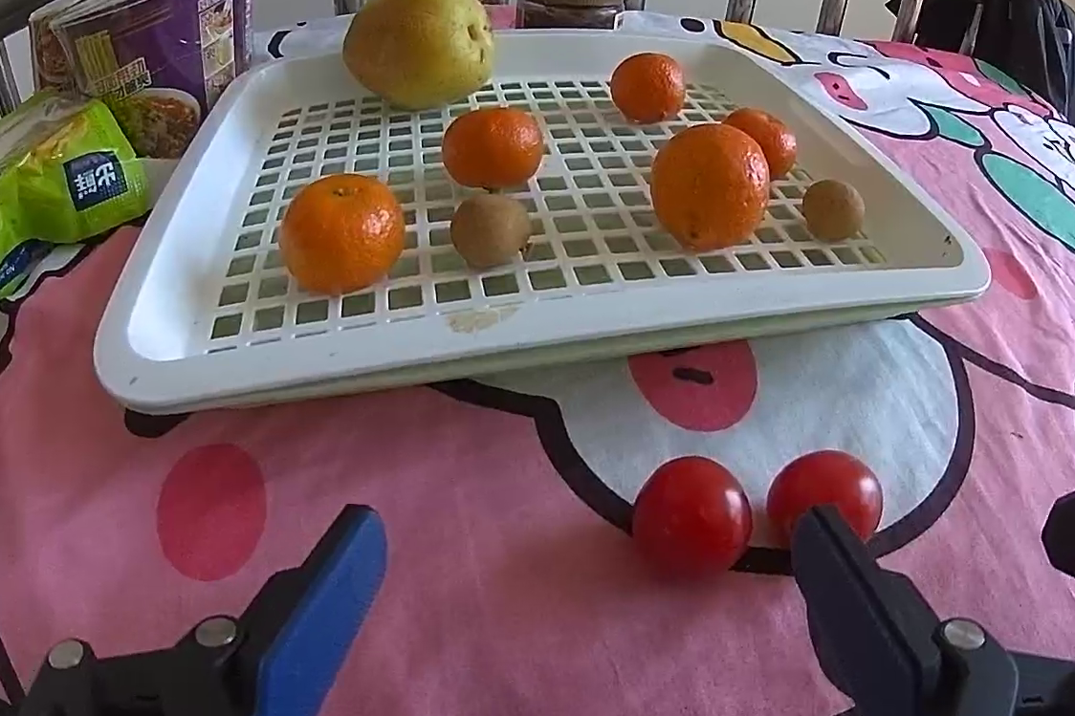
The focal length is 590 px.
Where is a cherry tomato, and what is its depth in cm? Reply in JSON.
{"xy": [690, 506], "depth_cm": 12.8}
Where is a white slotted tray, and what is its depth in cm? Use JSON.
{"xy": [206, 320], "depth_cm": 16.9}
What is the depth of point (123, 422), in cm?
14.8
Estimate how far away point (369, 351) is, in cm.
13.2
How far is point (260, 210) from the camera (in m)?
0.212
